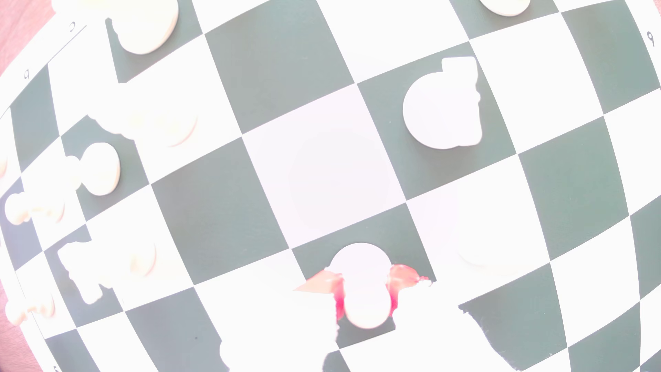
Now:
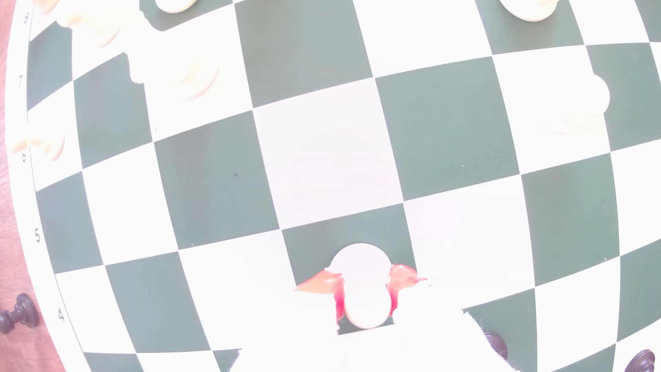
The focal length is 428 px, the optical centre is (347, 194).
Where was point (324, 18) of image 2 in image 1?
[233, 192]
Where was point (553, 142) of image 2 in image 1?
[481, 271]
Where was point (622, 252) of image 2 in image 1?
[570, 344]
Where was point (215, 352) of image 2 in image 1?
out of view
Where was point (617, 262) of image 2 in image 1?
[566, 353]
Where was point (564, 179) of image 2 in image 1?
[497, 301]
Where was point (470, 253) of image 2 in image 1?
out of view
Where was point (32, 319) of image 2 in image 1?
out of view
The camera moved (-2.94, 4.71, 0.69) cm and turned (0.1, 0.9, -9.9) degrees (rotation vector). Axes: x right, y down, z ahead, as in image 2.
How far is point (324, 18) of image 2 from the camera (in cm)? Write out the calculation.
Same point in image 1: (233, 192)
Lens distortion: too large to triangulate
Estimated depth ≈ 12.0 cm
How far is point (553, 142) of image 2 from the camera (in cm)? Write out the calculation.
Same point in image 1: (481, 271)
Lens distortion: too large to triangulate
Estimated depth ≈ 11.8 cm
